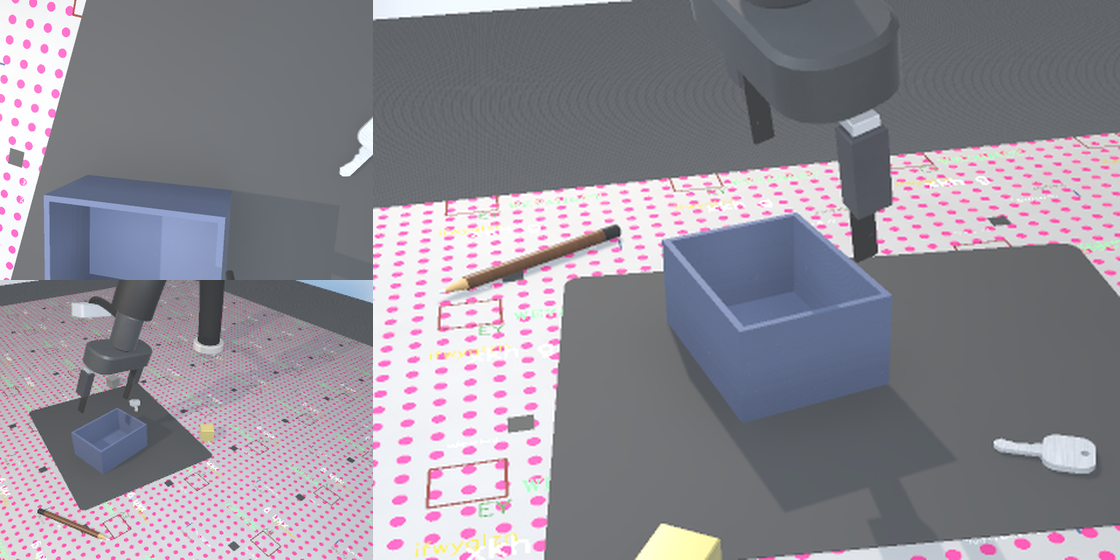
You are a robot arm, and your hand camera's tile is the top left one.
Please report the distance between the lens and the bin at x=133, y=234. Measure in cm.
Its depth is about 23.3 centimeters.

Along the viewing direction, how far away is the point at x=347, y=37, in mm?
190 millimeters.

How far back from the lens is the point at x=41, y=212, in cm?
25.1 centimeters.

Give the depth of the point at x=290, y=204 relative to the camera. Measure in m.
That's 0.210 meters.

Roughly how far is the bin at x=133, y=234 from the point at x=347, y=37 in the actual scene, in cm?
My estimate is 19.3 centimeters.

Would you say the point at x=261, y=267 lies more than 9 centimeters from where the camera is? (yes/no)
Yes

